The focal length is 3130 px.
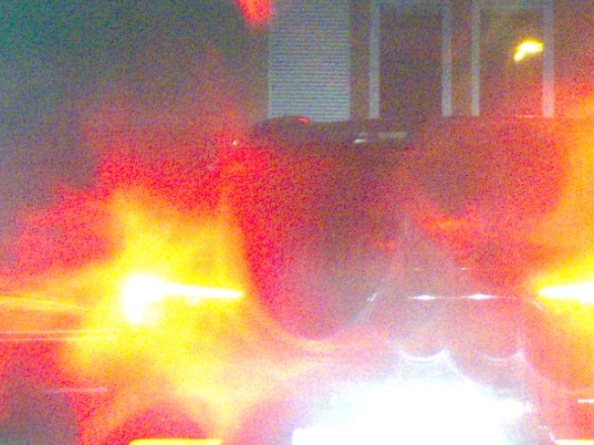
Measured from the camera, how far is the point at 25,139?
31.2 meters

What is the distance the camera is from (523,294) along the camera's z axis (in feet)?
27.2

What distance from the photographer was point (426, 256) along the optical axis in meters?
8.36

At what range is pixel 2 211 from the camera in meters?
28.1

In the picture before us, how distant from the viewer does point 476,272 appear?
8.31m

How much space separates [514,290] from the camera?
8328mm

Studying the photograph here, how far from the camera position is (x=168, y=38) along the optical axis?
101 ft

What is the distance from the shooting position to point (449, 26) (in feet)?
101

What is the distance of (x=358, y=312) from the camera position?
8.32 metres
